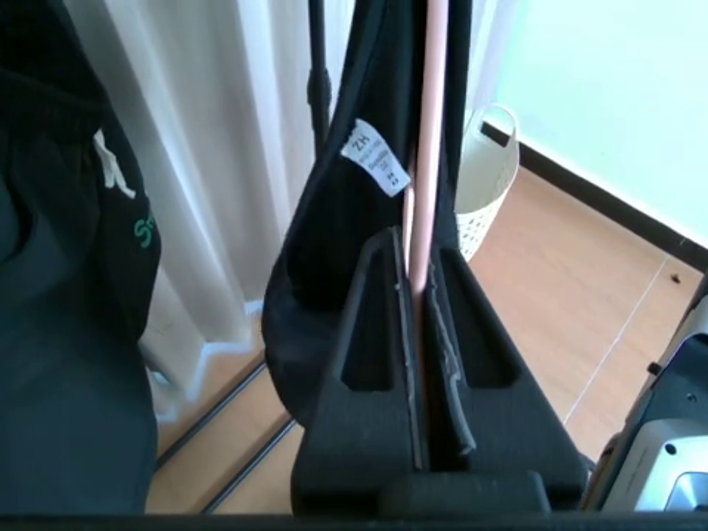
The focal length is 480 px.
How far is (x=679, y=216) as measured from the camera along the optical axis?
1.432 meters

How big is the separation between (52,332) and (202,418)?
2.839 ft

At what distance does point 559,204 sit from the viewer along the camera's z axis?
1.629 m

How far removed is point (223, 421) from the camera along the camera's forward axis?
3.897ft

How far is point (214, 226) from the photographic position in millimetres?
957

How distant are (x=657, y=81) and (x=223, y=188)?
3.804 ft

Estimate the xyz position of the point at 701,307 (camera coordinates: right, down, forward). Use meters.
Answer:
(0.294, 0.036, 0.391)

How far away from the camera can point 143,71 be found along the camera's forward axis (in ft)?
2.045

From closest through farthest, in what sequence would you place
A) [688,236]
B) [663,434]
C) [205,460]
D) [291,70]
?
[663,434] → [291,70] → [205,460] → [688,236]

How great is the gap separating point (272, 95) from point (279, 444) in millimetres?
793

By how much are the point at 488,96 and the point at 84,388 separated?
1.516 metres

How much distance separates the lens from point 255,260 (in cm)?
118.0

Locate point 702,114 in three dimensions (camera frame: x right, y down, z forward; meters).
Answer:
(0.917, -0.398, 1.214)

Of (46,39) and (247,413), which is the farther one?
(247,413)

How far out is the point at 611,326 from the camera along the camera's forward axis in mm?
1372

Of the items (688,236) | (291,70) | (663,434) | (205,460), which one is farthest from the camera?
(688,236)

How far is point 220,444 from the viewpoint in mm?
1156

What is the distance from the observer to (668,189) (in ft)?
4.601

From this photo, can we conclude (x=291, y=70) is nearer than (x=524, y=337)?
Yes

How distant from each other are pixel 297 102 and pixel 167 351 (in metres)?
0.612

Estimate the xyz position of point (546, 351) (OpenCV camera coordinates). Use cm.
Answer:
(54.2, 24.2, 132.6)

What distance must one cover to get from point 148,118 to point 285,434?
802 millimetres

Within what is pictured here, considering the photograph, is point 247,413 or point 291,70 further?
point 247,413
